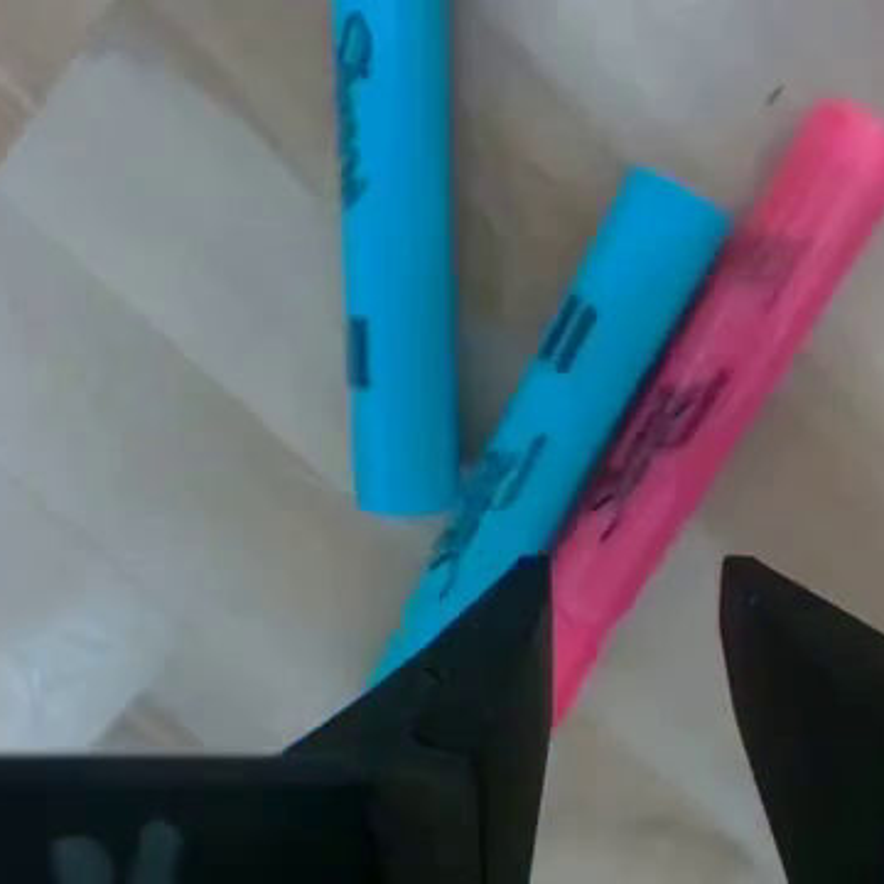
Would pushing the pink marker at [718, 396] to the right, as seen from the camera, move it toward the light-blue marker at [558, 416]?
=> No.
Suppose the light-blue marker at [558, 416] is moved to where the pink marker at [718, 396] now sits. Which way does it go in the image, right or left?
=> Right.
